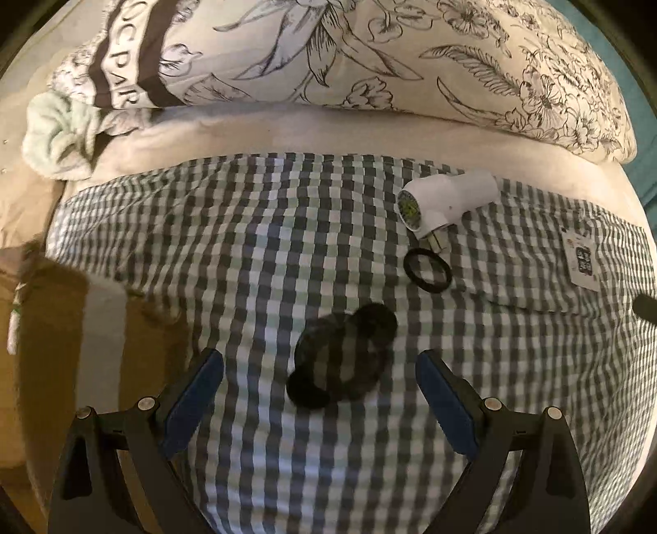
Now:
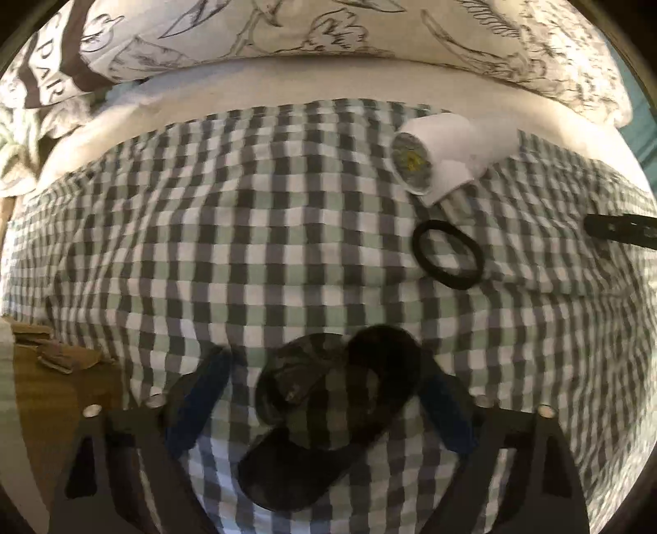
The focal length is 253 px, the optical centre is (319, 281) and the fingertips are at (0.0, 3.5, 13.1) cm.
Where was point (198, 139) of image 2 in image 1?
[263, 172]
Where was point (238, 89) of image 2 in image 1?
[289, 130]
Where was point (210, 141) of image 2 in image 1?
[272, 175]
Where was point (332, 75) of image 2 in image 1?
[364, 129]
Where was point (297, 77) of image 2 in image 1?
[336, 127]
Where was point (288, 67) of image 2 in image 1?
[330, 117]
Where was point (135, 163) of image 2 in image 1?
[211, 181]
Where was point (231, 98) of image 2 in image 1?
[284, 137]
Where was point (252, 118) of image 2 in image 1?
[304, 162]
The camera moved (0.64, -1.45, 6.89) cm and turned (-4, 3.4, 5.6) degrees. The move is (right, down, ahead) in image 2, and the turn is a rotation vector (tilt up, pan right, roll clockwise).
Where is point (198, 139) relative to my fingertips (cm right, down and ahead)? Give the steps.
Same point in image 1: (263, 172)
Lens distortion: too large to triangulate
Estimated depth ≈ 14.0 cm
Right of the camera ≈ -8.3 cm
Down from the camera ≈ -9.7 cm
From the fingertips = (right, down, depth) − fingertips = (-8.3, -9.7, 14.0) − (0.0, 3.5, 13.1) = (-8.3, -13.2, 0.9) cm
Between the fingers? no
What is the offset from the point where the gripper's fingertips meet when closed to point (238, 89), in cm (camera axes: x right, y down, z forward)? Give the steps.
Same point in image 1: (289, 130)
Lens distortion: too large to triangulate
Estimated depth ≈ 16.0 cm
Right of the camera ≈ -6.8 cm
Down from the camera ≈ -16.2 cm
From the fingertips = (right, down, depth) − fingertips = (-6.8, -16.2, 16.0) − (0.0, 3.5, 13.1) = (-6.8, -19.7, 2.9) cm
Between the fingers? no
